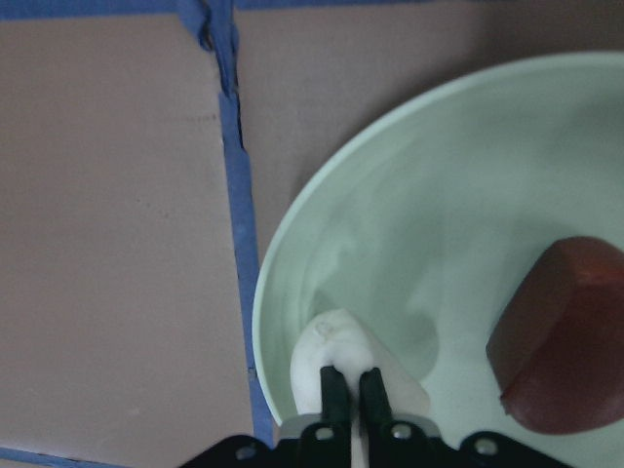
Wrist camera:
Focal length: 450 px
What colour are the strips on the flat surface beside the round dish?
Blue
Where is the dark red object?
The dark red object is in the pale green round dish.
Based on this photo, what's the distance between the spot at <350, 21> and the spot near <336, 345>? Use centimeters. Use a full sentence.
The direct distance between the spot at <350, 21> and the spot near <336, 345> works out to 11.8 cm.
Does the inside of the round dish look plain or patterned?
Plain
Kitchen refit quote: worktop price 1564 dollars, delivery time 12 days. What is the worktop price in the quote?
1564 dollars
